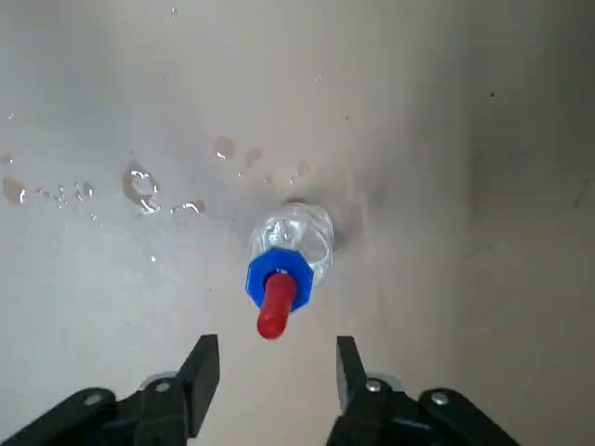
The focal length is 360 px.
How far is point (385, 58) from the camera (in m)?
0.255
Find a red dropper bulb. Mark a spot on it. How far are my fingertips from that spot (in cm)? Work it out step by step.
Where the fingertips would meet: at (279, 350), depth ~ 15.6 cm
Red dropper bulb: at (280, 287), depth ~ 17.6 cm
Ahead = object depth - fingertip depth = 17.6 - 15.6 = 2.0 cm
Right of the fingertips ~ 0.0 cm
Down from the fingertips ~ -2.4 cm
Total distance = sqrt(ahead**2 + right**2 + down**2) = sqrt(2.0**2 + 0.0**2 + (-2.4)**2) = 3.1 cm
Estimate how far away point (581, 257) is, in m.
0.269
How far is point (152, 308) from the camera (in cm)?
32.0
